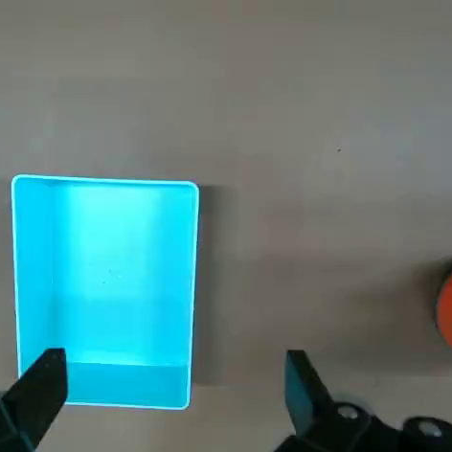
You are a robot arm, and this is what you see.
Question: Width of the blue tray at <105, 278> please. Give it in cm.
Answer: 26

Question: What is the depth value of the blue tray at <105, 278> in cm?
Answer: 59

